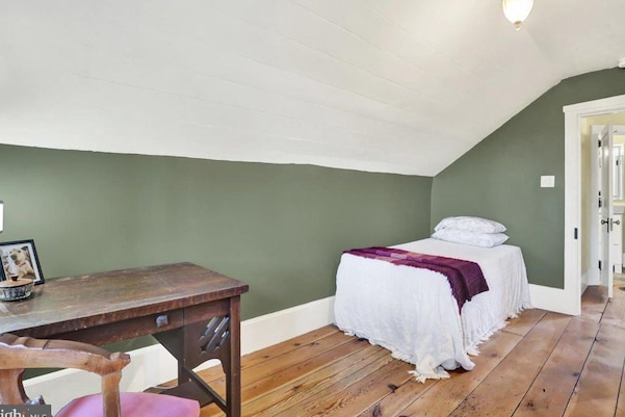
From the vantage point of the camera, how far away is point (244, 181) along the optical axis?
2439 mm

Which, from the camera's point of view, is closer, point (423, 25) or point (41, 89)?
point (41, 89)

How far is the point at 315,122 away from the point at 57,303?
5.60 feet

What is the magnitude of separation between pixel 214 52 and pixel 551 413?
97.5 inches

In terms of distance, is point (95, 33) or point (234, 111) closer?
point (95, 33)

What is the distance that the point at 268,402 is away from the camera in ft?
6.19

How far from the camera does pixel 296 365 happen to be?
90.0 inches

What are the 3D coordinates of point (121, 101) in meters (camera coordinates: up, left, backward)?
(0.50, 0.90, -1.59)

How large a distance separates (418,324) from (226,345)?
138cm

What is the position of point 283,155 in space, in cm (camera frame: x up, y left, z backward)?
(40, 22, -257)

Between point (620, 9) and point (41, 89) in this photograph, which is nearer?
point (41, 89)

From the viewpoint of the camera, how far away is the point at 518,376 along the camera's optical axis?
2154 millimetres

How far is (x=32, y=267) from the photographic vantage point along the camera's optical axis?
1.46 metres

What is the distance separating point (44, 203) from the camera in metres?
1.69

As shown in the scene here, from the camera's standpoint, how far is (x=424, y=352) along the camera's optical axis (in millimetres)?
2253

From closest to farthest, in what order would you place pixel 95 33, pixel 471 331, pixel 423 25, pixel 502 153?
pixel 95 33 < pixel 423 25 < pixel 471 331 < pixel 502 153

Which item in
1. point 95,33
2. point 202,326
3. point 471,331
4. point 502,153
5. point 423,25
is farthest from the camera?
point 502,153

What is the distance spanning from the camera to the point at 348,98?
86.9 inches

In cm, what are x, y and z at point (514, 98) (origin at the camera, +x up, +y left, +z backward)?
(105, -191, -322)

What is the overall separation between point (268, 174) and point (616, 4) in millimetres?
2439

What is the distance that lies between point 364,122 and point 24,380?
97.5 inches

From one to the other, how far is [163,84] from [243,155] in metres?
0.84

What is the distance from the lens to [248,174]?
8.05 feet
